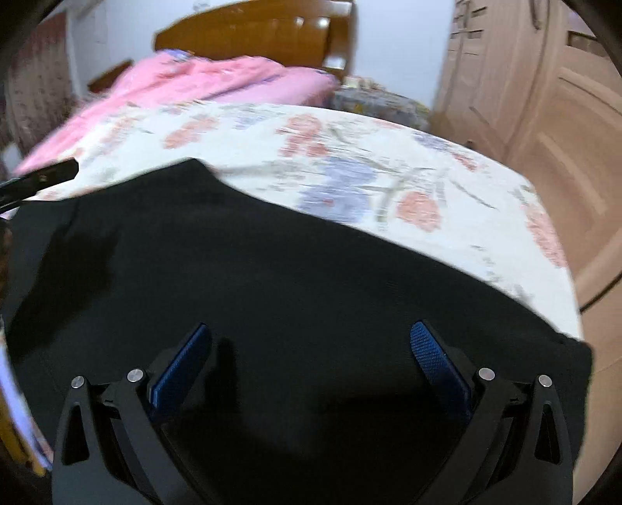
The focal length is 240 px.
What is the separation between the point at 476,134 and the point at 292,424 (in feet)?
2.762

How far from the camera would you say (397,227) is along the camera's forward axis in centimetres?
19.2

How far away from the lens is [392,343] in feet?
0.363

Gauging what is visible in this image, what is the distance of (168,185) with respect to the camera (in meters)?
0.181

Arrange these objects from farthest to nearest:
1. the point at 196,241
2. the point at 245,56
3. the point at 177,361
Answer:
1. the point at 245,56
2. the point at 196,241
3. the point at 177,361

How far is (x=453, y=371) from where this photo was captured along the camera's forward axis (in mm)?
67

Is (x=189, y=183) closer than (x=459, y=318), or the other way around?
(x=459, y=318)

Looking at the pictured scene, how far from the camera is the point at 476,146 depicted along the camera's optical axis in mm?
550

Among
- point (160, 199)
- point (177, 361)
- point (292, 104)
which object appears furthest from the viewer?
point (292, 104)

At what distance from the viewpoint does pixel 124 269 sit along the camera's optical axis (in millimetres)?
144

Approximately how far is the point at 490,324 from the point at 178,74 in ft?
5.465

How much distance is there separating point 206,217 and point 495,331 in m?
0.208

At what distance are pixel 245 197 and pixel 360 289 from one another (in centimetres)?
11.0

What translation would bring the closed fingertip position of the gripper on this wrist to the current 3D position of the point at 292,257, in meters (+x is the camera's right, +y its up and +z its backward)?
(-0.013, 0.036, -0.016)

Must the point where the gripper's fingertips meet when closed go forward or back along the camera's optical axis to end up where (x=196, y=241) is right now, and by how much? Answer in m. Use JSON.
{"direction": "forward", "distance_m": 0.025}

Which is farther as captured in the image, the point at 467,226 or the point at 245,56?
the point at 245,56

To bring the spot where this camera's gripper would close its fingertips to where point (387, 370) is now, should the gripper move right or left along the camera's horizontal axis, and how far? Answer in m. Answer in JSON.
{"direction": "right", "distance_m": 0.034}

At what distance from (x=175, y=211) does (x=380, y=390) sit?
191 millimetres

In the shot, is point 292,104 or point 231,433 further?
point 292,104

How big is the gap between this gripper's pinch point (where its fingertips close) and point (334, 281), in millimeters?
26

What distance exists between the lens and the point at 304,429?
0.086 meters

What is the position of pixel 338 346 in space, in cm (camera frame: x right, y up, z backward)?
(1.2, -4.4, -11.2)

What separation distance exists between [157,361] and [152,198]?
16.9 centimetres

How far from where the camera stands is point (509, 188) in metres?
0.255

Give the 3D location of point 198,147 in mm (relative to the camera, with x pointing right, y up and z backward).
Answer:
(-153, 147, -271)

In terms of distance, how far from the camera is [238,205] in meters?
0.170

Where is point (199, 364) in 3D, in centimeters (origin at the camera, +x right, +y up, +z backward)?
(-4.9, -4.7, -8.8)
